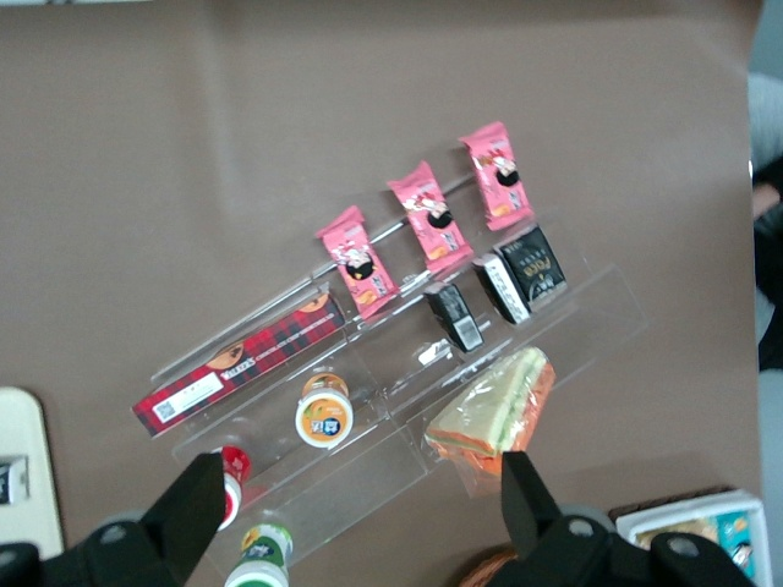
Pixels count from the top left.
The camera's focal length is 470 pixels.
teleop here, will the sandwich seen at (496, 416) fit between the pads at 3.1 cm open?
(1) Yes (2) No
2
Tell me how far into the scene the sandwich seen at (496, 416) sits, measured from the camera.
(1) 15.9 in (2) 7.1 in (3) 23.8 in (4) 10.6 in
1
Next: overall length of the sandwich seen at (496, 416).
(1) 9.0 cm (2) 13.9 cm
2
